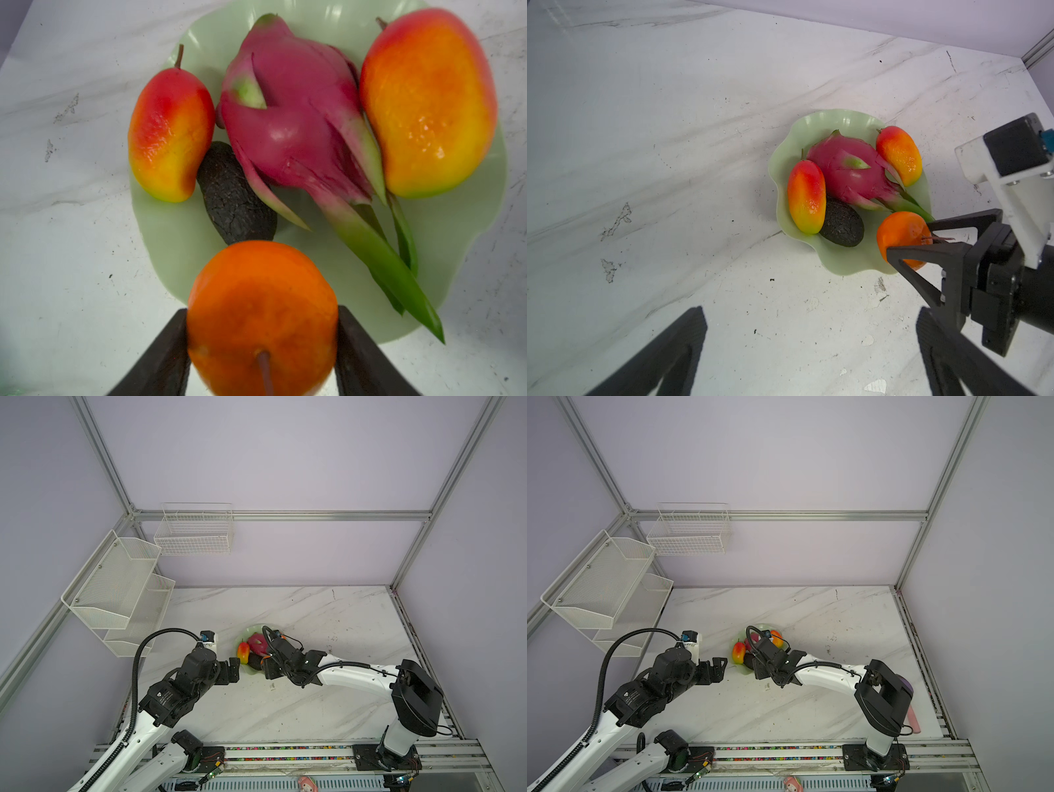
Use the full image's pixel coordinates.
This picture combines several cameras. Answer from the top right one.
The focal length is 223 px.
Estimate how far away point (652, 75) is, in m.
0.356
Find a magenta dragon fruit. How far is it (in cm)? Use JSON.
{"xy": [844, 167], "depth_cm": 27.0}
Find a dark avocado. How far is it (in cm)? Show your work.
Pixel: (841, 223)
Edges: (839, 244), (848, 204)
Size in pixels = √((848 - 839)² + (244 - 204)²) = 41 px
Actual size ≈ 5.0 cm
Depth = focal length × actual size / size in pixels = 223 × 5.0 / 41 = 27.2 cm
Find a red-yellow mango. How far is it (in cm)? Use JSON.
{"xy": [806, 197], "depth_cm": 24.4}
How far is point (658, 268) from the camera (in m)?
0.266
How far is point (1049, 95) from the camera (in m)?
0.646
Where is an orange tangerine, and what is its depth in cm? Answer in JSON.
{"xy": [900, 236], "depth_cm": 23.1}
